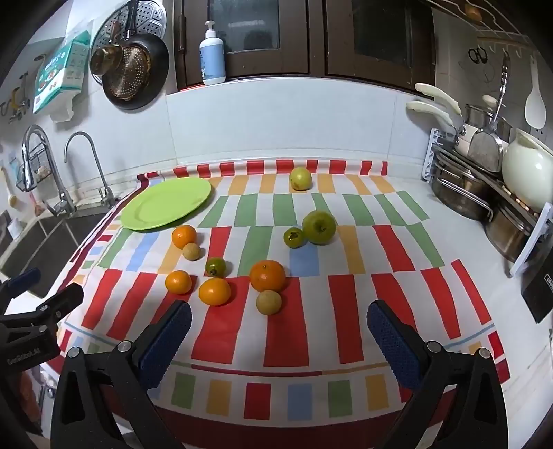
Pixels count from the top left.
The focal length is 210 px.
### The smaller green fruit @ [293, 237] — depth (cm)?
30.0 centimeters

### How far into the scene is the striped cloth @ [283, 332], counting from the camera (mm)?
211 millimeters

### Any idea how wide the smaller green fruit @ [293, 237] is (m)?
0.030 meters

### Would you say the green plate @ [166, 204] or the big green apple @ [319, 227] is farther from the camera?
the green plate

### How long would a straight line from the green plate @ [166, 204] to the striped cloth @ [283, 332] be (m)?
0.383 meters

